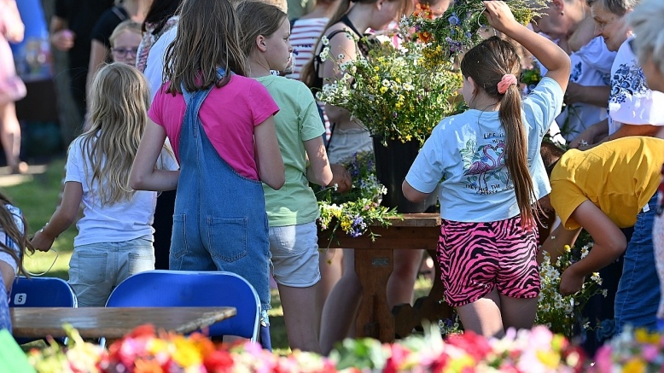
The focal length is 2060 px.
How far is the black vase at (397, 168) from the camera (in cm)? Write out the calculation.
Opposite edges: (396, 139), (413, 213)
Real size: about 28.8 cm
Size in the image = sqrt((413 - 396)^2 + (213 - 139)^2) = 76 px
Depth = focal length * real size / size in the image = 2060 * 28.8 / 76 = 780.6 cm
